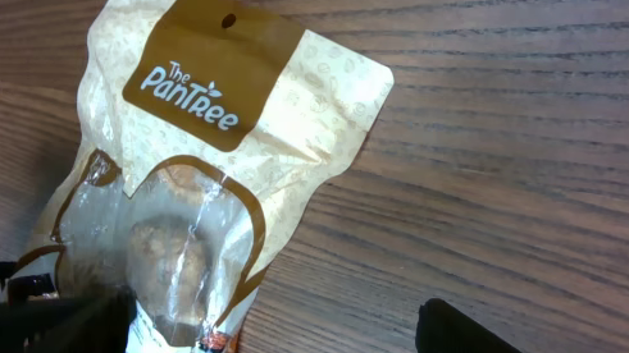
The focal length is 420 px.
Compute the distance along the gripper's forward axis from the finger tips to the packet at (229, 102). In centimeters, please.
11.0cm.

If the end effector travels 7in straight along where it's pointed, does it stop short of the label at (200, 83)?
No.

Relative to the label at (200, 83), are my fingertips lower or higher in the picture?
Lower.

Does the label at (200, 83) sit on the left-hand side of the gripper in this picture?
Yes.

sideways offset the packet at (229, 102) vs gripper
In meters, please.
0.021m left.

